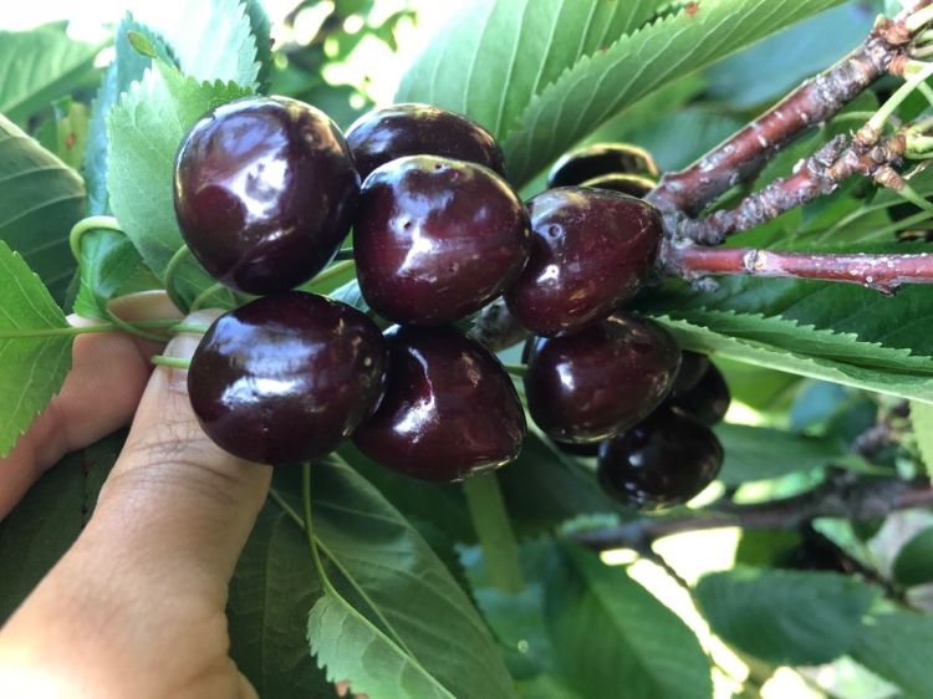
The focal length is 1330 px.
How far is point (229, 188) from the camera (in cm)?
17.2
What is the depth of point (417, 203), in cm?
17.4
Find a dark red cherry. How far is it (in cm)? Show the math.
Pixel: (287, 376)
Opposite edges: (193, 406), (385, 343)
Size in the image = √((385 - 193)² + (406 - 343)²) = 202 px
True size ≈ 2.7 cm
Depth = focal length × true size / size in the image = 1330 × 2.7 / 202 = 17.8 cm
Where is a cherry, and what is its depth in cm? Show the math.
Pixel: (264, 192)
Opposite edges: (254, 291), (274, 97)
Size in the image = √((274 - 254)² + (291 - 97)²) = 195 px
True size ≈ 2.5 cm
Depth = focal length × true size / size in the image = 1330 × 2.5 / 195 = 17.1 cm
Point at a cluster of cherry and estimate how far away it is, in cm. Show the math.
Pixel: (424, 287)
Opposite edges: (178, 209), (727, 403)
Size in the image = √((727 - 178)² + (403 - 209)²) = 582 px
True size ≈ 7.9 cm
Depth = focal length × true size / size in the image = 1330 × 7.9 / 582 = 18.1 cm
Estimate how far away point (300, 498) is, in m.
0.23
